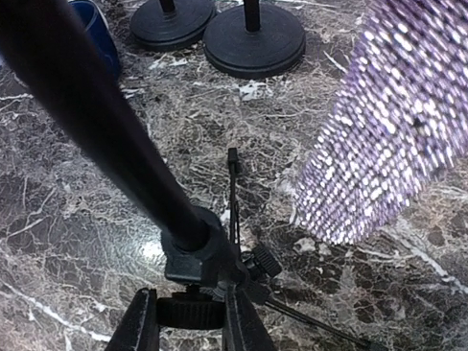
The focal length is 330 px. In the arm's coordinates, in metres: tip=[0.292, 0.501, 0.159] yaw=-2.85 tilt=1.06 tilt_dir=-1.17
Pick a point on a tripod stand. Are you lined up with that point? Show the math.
Tripod stand: at (104, 126)
Going straight down, the gripper lands at: (230, 320)
Offset right in the image ≈ 0.000 m
Offset up in the image ≈ 0.018 m
Image right, in the arm's axes = (cos(yaw), sin(yaw)) = (cos(-2.85), sin(-2.85)) = (-0.958, -0.287)
Image up, in the arm's axes = (-sin(yaw), cos(yaw)) = (0.287, -0.958)
Move = offset right × image right + offset up × image up = 0.000 × (-0.958, -0.287) + 0.018 × (0.287, -0.958) = (0.005, -0.017) m
Target = tip + move = (0.292, 0.501) + (0.005, -0.017) = (0.297, 0.484) m
Length of the move = √(0.005² + (-0.017)²) = 0.018 m
Lined up (within 0.02 m)? 0.018 < 0.02, so yes
